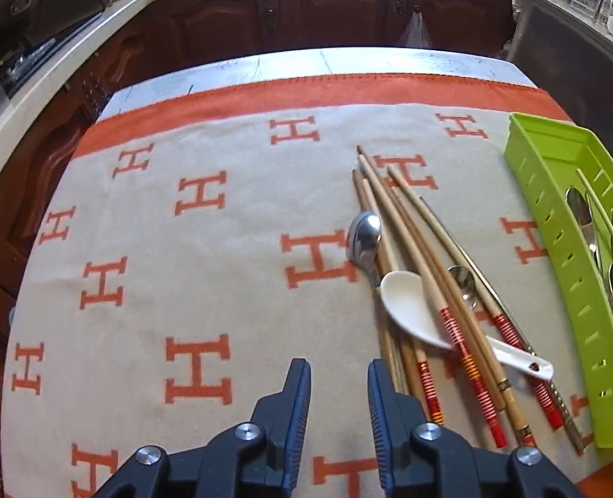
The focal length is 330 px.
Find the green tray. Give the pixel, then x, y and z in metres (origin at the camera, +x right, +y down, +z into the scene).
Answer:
(538, 166), at (0.183, -0.072, 0.214)

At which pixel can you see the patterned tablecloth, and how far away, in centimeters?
[187, 274], 22.8 centimeters

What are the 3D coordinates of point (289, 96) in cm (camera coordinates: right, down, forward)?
(-2.2, -17.0, 34.4)

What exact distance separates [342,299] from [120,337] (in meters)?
0.16

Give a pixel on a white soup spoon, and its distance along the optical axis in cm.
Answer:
(414, 306), 18.9 cm

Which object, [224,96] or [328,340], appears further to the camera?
[224,96]

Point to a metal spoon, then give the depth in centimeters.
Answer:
[364, 244], 21.9 centimeters

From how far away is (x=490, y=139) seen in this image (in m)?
0.29

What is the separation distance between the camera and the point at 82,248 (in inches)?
9.99

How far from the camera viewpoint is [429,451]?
0.217 ft

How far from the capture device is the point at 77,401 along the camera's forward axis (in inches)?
7.02

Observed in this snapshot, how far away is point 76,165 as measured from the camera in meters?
0.33

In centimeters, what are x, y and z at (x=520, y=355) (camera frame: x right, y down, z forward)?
(12.7, 6.2, 16.1)

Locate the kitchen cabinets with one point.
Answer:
[328, 9]

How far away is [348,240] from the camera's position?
23.0 centimetres

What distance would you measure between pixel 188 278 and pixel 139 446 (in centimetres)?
12.1

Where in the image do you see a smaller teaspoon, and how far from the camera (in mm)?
[463, 282], 197 mm

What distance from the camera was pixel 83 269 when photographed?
24.0 cm

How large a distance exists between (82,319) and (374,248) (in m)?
0.23

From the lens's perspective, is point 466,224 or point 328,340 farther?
point 466,224

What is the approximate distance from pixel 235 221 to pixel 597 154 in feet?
1.18

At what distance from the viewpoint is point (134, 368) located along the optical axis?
19.1 cm

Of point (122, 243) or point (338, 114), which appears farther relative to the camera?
point (338, 114)
